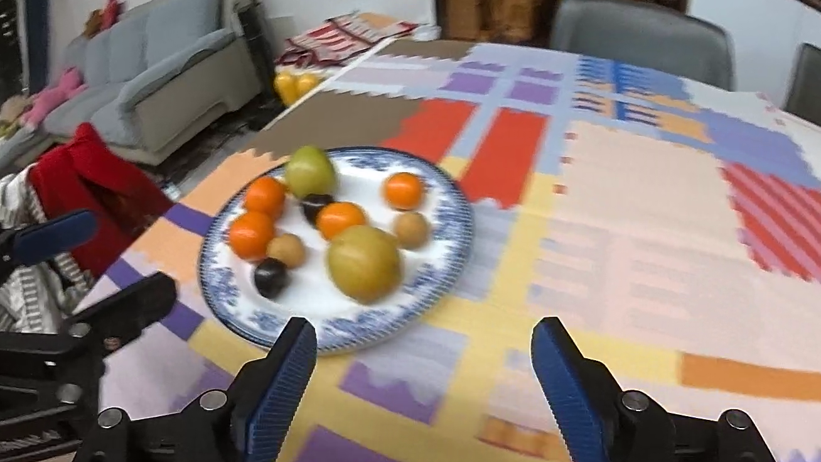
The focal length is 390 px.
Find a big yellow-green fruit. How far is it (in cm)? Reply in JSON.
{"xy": [363, 257], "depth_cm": 22.7}
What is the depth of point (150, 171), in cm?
177.4
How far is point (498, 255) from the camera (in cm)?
27.9
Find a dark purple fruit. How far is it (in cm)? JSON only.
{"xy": [269, 274], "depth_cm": 24.6}
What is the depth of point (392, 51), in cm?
64.2
